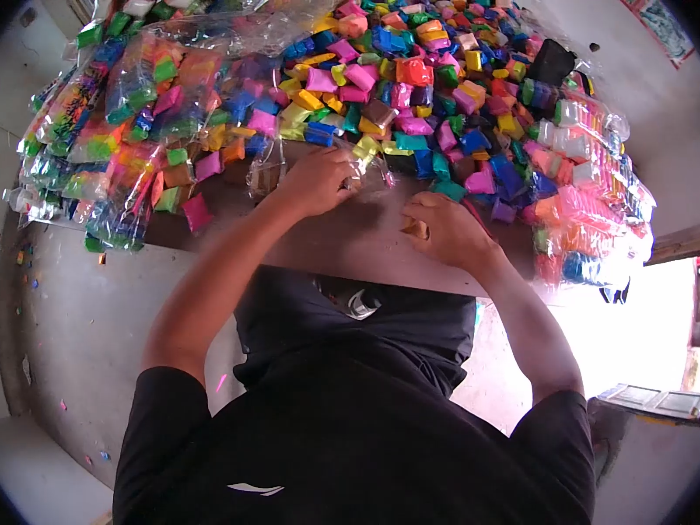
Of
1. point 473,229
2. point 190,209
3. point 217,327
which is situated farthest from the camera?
point 190,209

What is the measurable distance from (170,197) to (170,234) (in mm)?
74

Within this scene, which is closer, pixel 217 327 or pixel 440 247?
pixel 217 327

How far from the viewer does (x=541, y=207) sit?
42.9 cm

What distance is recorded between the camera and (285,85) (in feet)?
1.457

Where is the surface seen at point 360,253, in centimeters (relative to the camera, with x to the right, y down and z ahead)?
(1.9, -1.5, 47.6)

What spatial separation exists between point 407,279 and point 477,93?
0.399 meters

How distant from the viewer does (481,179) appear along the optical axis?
477mm

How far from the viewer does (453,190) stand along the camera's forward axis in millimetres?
486

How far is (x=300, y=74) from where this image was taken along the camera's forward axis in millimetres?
435

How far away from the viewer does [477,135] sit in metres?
0.457

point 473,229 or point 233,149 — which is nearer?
point 473,229

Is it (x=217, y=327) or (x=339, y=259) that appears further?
(x=339, y=259)

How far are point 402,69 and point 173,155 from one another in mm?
471

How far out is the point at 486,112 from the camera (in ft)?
1.491

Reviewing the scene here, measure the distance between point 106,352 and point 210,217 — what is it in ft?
4.215

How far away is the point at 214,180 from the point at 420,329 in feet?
1.717

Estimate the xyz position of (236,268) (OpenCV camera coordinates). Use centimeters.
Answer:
(-15.1, 0.9, 33.8)

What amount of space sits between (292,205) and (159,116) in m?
0.358

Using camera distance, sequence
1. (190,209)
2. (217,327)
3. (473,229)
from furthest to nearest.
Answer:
(190,209), (473,229), (217,327)

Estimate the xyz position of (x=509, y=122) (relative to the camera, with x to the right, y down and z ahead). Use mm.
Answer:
(346, -300, 445)

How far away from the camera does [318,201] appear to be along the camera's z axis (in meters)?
0.377

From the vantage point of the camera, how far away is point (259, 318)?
0.493 metres
